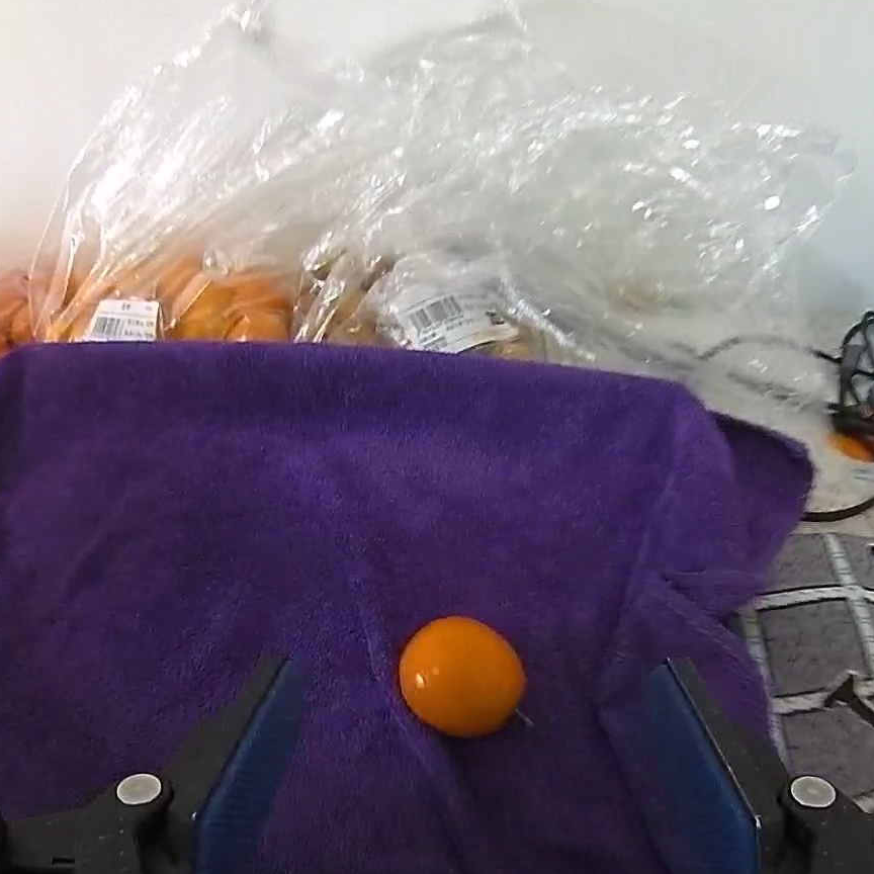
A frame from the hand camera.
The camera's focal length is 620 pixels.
Depth to the purple towel at x=311, y=524, please. I need it in m. Number only.
0.216
How wide is the kumquat at x=460, y=674, for grasping purposes in m? Number only.
0.034
Report the depth value at the kumquat at x=460, y=674. I need it in m. Number only.
0.156
